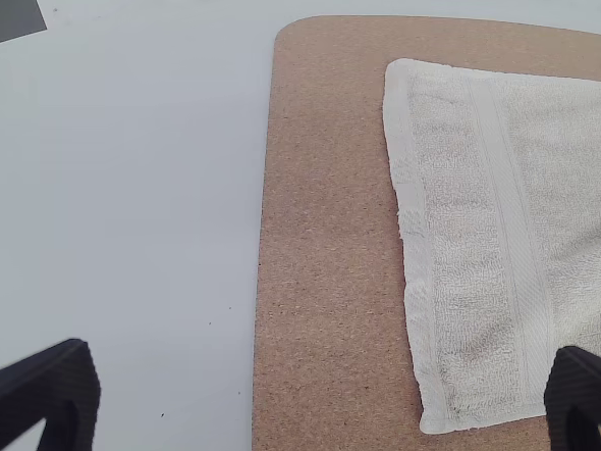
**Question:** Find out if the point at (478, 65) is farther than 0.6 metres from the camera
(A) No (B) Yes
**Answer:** A

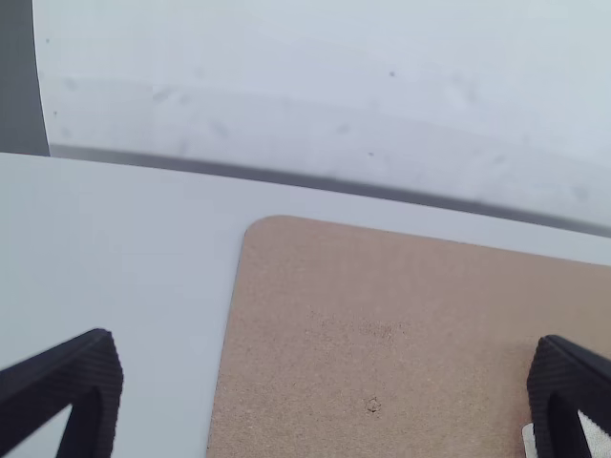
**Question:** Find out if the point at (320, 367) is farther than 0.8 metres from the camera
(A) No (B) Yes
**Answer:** A

